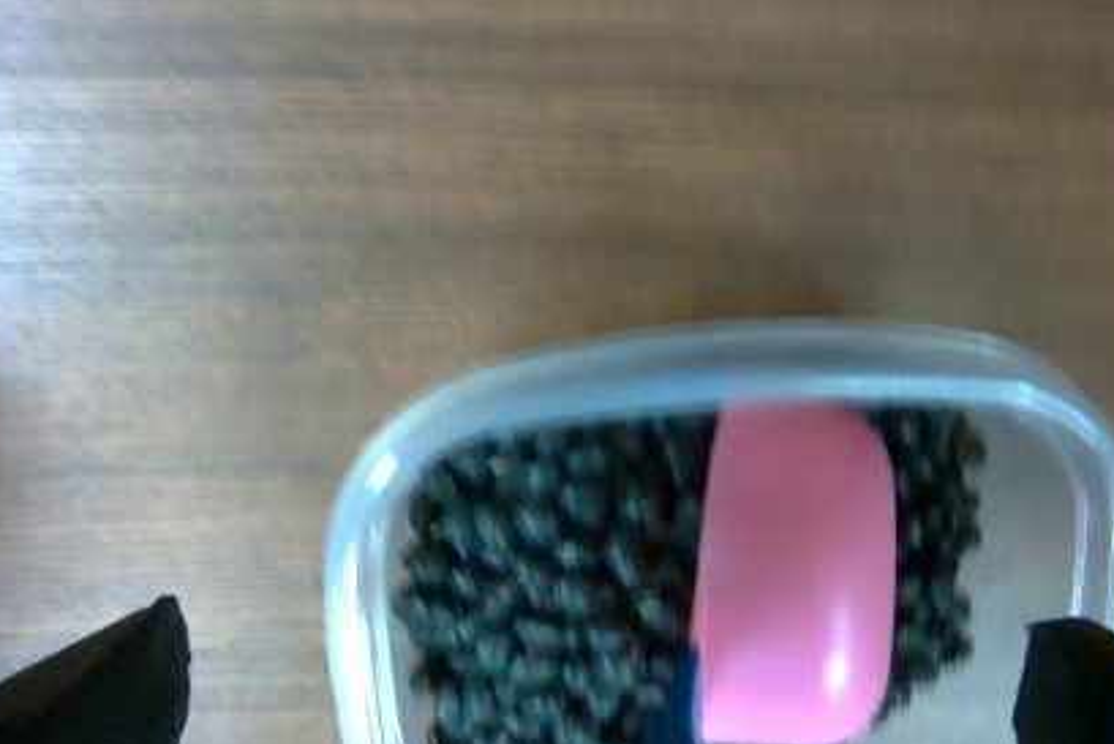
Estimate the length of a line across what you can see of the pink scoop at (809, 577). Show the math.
True size ≈ 4.0 cm
Edges: (697, 573), (893, 580)
Size in pixels = √((893 - 697)² + (580 - 573)²) = 196 px
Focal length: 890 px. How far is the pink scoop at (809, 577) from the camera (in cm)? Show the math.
Distance = focal length × true size / size in pixels = 890 × 4.0 / 196 = 18.2 cm
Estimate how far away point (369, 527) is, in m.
0.162
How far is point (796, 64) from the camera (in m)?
0.218
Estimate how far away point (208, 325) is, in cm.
22.2
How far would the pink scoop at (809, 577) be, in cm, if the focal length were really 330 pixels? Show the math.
Distance = focal length × true size / size in pixels = 330 × 4.0 / 196 = 6.7 cm
